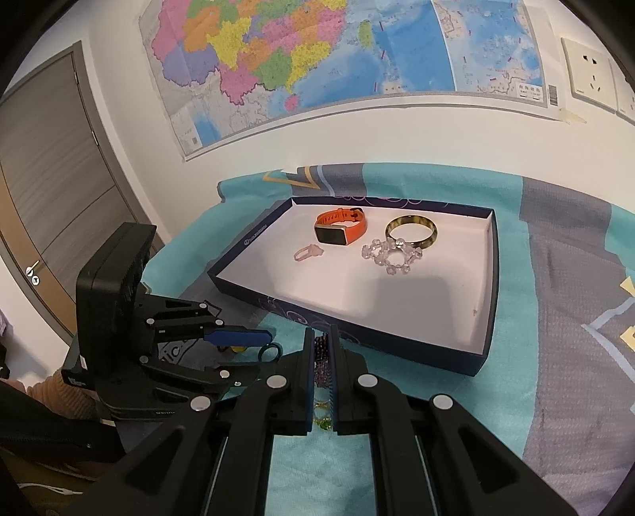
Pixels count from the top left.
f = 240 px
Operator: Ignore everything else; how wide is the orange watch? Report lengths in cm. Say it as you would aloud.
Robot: Six centimetres.
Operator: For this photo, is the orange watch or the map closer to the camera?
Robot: The orange watch.
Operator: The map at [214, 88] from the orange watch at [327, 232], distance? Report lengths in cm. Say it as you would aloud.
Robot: Forty-seven centimetres.
